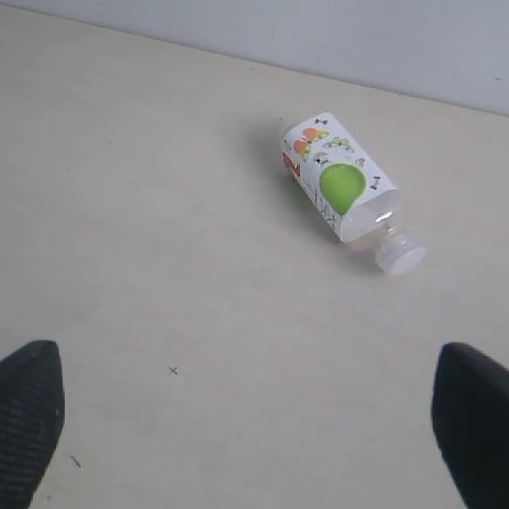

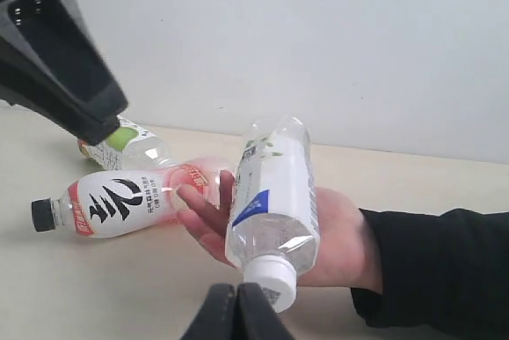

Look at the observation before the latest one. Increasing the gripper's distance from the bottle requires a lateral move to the left.
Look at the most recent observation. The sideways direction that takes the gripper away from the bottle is right.
